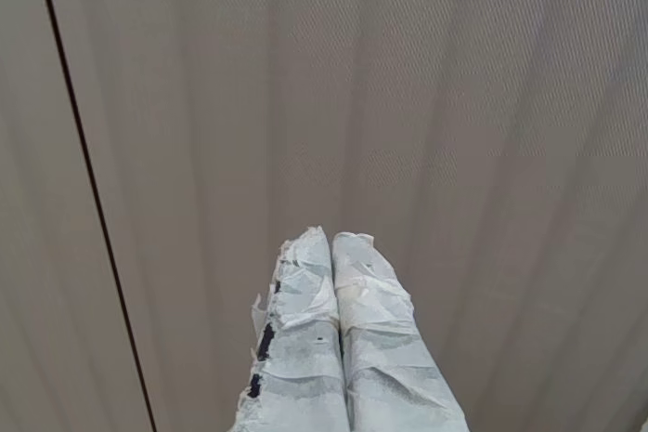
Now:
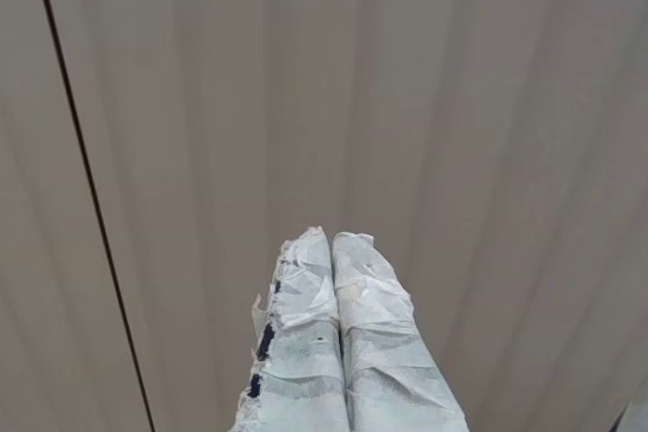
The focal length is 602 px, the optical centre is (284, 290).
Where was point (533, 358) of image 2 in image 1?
[625, 154]
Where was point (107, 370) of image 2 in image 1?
[61, 184]
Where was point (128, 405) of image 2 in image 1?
[92, 245]
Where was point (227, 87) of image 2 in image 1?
out of view
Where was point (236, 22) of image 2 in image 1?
out of view
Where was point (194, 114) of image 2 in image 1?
out of view
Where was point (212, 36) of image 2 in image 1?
out of view
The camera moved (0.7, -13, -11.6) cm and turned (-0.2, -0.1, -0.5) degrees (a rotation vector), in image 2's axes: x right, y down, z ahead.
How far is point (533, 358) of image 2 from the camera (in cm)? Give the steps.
In image 1: (625, 154)
Lens distortion: small
Corrected for the turn = (625, 154) rotated by (0.2, 0.1, 0.5) degrees = (628, 155)
Disparity in y = 155 - 358 = -203 px
Pixels from centre = 155 - 290 = -135 px
Depth = (focal length · move down - pixels from centre · move ahead) / disparity = (602 · (-13) - (-135) · (-11.6)) / (-203) = (-7826 - 1566) / (-203) = -9392 / (-203) = 46.3 cm
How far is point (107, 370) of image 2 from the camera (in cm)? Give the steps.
In image 1: (61, 184)
Lens distortion: small
Corrected for the turn = (61, 184) rotated by (0.2, 0.1, 0.5) degrees = (63, 180)
Disparity in y = 180 - 370 = -190 px
Pixels from centre = 180 - 290 = -110 px
Depth = (focal length · move down - pixels from centre · move ahead) / disparity = (602 · (-13) - (-110) · (-11.6)) / (-190) = (-7826 - 1276) / (-190) = -9102 / (-190) = 47.9 cm
